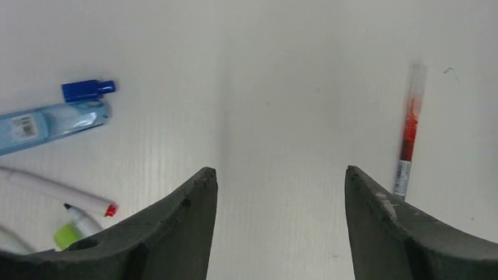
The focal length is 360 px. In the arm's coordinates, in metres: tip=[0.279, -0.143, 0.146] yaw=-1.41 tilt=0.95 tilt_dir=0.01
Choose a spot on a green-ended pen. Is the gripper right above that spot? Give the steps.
Green-ended pen: at (72, 230)
Spot straight below the gripper: (247, 162)
Offset right in the image: about -0.125 m
Offset up in the image: about -0.047 m
Image right, in the arm's axes = (cos(yaw), sin(yaw)) = (cos(-1.41), sin(-1.41)) = (0.160, -0.987)
Image up, in the arm's axes = (-sin(yaw), cos(yaw)) = (0.987, 0.160)
Move = offset right * image right + offset up * image up = -0.125 * (0.160, -0.987) + (-0.047) * (0.987, 0.160) = (-0.066, 0.116) m
New position = tip + move = (0.279, -0.143) + (-0.066, 0.116) = (0.213, -0.027) m
Length of the move = sqrt((-0.066)^2 + 0.116^2) = 0.133 m
Lined up (within 0.02 m)? 0.133 >= 0.02, so no
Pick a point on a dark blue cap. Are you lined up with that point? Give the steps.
Dark blue cap: at (88, 90)
Spot straight below the gripper: (247, 162)
Offset right in the image: about -0.114 m
Offset up in the image: about 0.053 m
Image right, in the arm's axes = (cos(yaw), sin(yaw)) = (cos(-1.41), sin(-1.41)) = (0.160, -0.987)
Image up, in the arm's axes = (-sin(yaw), cos(yaw)) = (0.987, 0.160)
Move = offset right * image right + offset up * image up = -0.114 * (0.160, -0.987) + 0.053 * (0.987, 0.160) = (0.034, 0.121) m
New position = tip + move = (0.279, -0.143) + (0.034, 0.121) = (0.313, -0.022) m
Length of the move = sqrt(0.034^2 + 0.121^2) = 0.126 m
Lined up (within 0.02 m)? 0.126 >= 0.02, so no
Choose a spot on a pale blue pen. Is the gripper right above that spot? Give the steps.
Pale blue pen: at (38, 128)
Spot straight below the gripper: (247, 162)
Offset right in the image: about -0.144 m
Offset up in the image: about 0.025 m
Image right, in the arm's axes = (cos(yaw), sin(yaw)) = (cos(-1.41), sin(-1.41)) = (0.160, -0.987)
Image up, in the arm's axes = (-sin(yaw), cos(yaw)) = (0.987, 0.160)
Move = offset right * image right + offset up * image up = -0.144 * (0.160, -0.987) + 0.025 * (0.987, 0.160) = (0.002, 0.146) m
New position = tip + move = (0.279, -0.143) + (0.002, 0.146) = (0.281, 0.003) m
Length of the move = sqrt(0.002^2 + 0.146^2) = 0.146 m
Lined up (within 0.02 m)? 0.146 >= 0.02, so no
